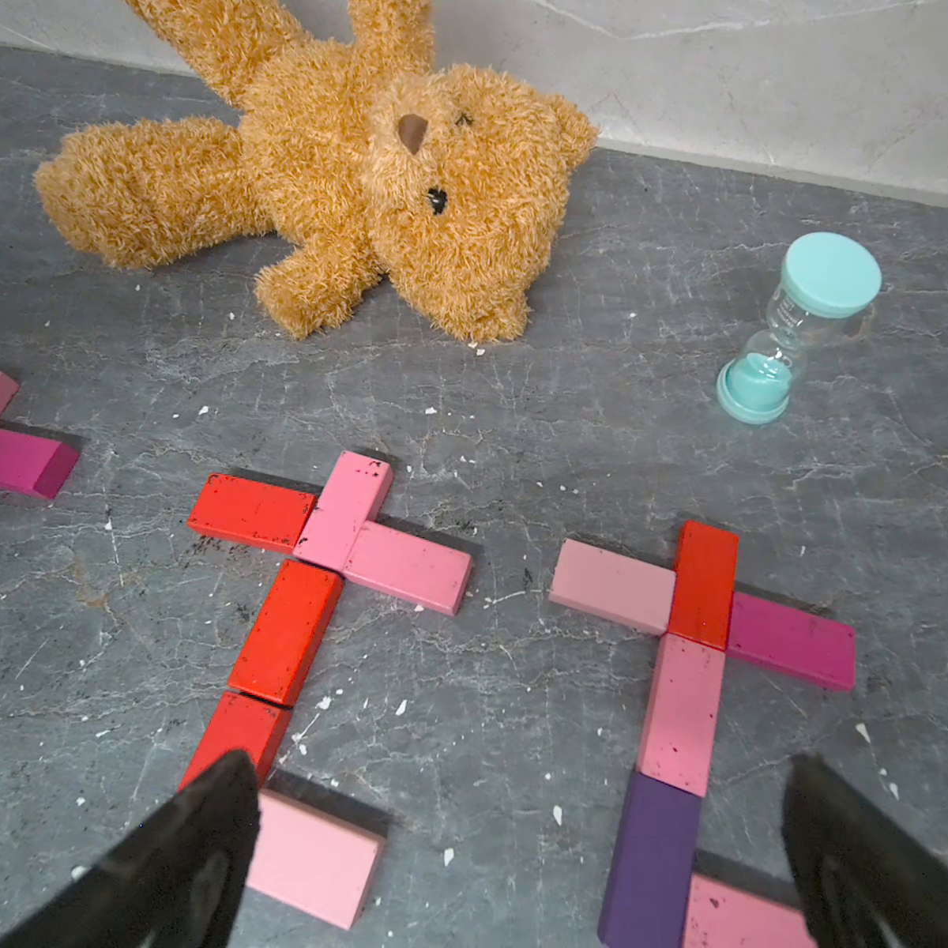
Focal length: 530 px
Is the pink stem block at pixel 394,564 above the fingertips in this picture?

Yes

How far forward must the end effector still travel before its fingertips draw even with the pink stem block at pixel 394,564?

Approximately 6.3 inches

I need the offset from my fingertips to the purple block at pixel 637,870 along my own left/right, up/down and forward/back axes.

Right by 1.7 inches / down by 5.8 inches / forward by 2.6 inches

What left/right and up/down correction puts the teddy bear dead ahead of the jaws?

Left by 2.7 inches / up by 3.9 inches

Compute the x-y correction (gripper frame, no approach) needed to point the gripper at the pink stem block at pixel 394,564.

Left by 2.8 inches / down by 2.8 inches

